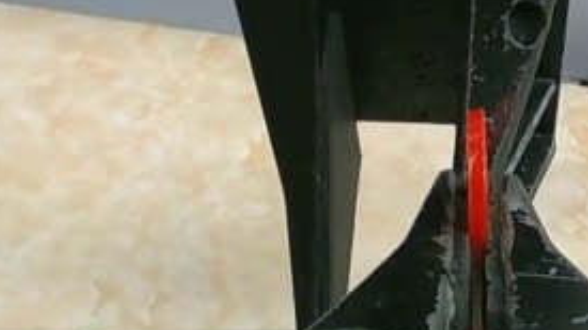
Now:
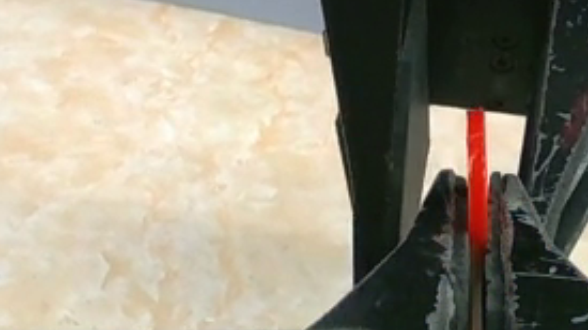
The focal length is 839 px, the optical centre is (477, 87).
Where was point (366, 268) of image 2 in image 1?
moved
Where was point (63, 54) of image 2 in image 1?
[50, 81]
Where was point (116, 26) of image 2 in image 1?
[104, 50]
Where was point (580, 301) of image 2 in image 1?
on the gripper
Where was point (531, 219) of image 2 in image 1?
on the gripper
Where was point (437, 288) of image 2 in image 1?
on the gripper
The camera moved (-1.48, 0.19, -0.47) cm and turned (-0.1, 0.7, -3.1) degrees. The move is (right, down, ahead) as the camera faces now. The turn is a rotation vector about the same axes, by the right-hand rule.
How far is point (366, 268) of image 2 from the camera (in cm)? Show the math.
In image 1: it moved, so can't triangulate
Depth by eye: about 16.0 cm
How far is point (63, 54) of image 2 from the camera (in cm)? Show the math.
In image 1: (50, 81)
Lens distortion: small
With the camera's turn undone = (50, 81) rotated by (0.1, -0.7, 3.1) degrees = (38, 56)
Shift in x = 38 - 63 = -25 px
Pixels from centre = 38 - 477 = -439 px
Depth = (focal length * move right - pixels from centre * move ahead) / shift = (839 * (-1.48) - (-439) * (-0.47)) / (-25) = (-1241.72 - 206.33) / (-25) = -1448.05 / (-25) = 57.9 cm
